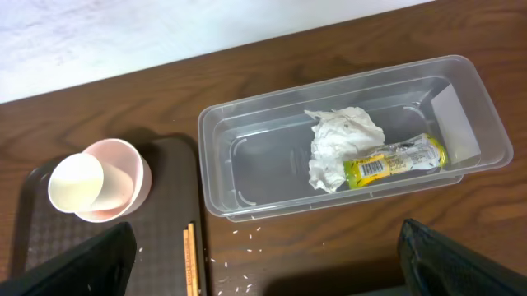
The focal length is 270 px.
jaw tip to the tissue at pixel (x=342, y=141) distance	29 centimeters.
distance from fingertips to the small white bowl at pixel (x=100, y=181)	31 centimeters.
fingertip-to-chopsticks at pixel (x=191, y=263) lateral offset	Left: 10 centimeters.
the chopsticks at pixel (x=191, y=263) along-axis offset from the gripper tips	19 centimeters.
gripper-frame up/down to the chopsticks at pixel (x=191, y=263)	Down: 23 centimeters.
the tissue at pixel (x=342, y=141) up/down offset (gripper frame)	Down: 7 centimeters.
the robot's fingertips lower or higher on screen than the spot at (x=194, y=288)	Higher.
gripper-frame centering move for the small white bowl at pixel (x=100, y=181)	Left: 20 centimeters and down: 11 centimeters.
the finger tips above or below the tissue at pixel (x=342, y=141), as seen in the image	Below.
